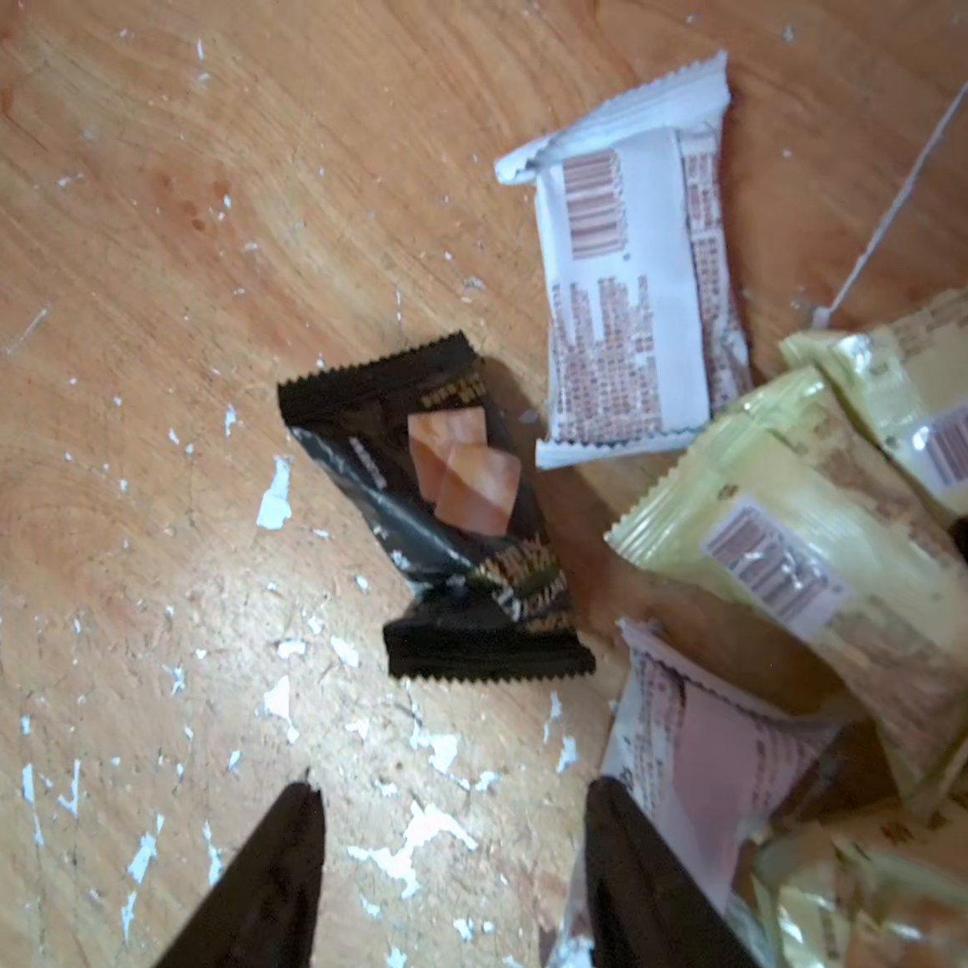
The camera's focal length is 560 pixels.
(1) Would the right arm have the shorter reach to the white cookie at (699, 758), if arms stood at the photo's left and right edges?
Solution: yes
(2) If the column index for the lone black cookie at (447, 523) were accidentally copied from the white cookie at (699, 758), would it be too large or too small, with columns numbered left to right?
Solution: too large
